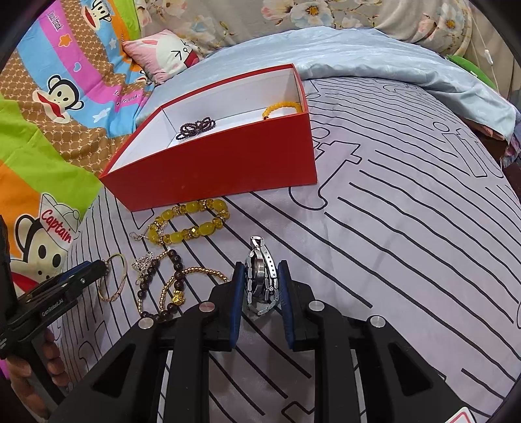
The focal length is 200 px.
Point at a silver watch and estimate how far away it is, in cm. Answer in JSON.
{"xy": [261, 290], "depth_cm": 11.7}
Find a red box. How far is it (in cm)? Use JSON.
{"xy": [248, 153], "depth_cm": 14.4}
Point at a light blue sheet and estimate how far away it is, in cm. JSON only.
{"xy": [322, 52], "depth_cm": 37.0}
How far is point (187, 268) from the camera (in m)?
0.15
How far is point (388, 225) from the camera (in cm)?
12.6
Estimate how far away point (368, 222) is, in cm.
13.3
